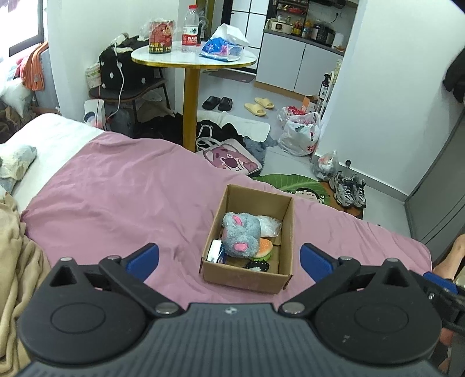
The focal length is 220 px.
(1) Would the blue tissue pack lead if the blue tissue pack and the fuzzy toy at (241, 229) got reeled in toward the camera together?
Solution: no
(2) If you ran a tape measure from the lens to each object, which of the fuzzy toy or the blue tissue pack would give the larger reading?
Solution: the blue tissue pack
